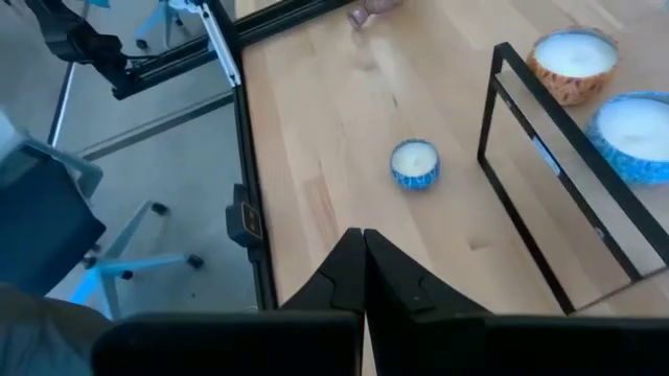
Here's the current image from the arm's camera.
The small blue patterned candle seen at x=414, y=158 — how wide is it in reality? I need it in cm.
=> 6.0 cm.
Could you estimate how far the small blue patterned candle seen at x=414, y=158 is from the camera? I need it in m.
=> 0.432 m.
